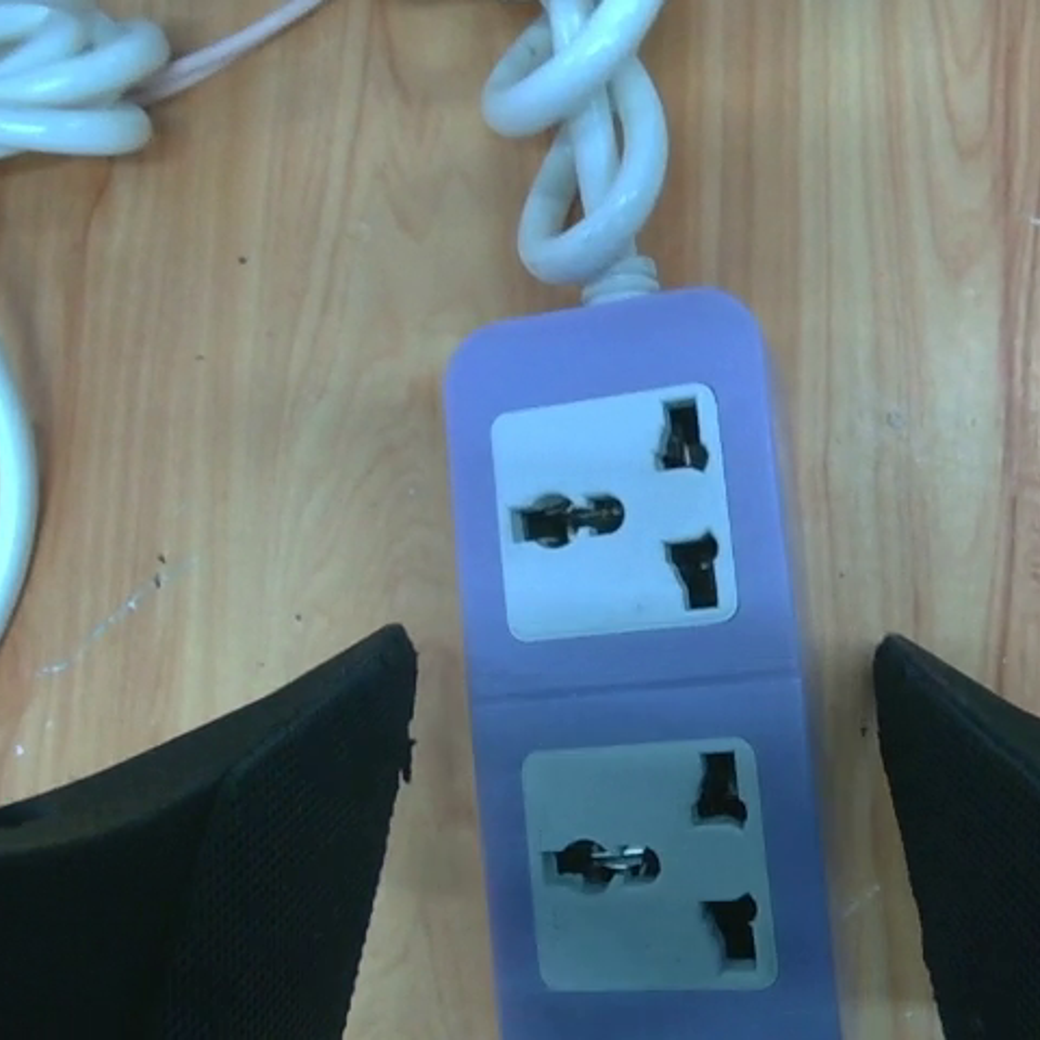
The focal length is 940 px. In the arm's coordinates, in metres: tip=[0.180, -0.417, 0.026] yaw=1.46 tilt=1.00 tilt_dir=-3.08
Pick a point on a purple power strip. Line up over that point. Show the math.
Purple power strip: pixel (620, 326)
Going straight down, the gripper lands at: (640, 646)
Gap right in the image ≈ 0.001 m
Gap up in the image ≈ 0.045 m
Image right, in the arm's axes = (cos(yaw), sin(yaw)) = (cos(1.46), sin(1.46)) = (0.111, 0.994)
Image up, in the arm's axes = (-sin(yaw), cos(yaw)) = (-0.994, 0.111)
Move = gap right * image right + gap up * image up = 0.001 * (0.111, 0.994) + 0.045 * (-0.994, 0.111) = (-0.045, 0.006) m
Target = tip + move = (0.180, -0.417) + (-0.045, 0.006) = (0.135, -0.411) m
Length of the move = sqrt((-0.045)^2 + 0.006^2) = 0.045 m
Lined up before the move (within 0.02 m)? 0.045 >= 0.02, so no
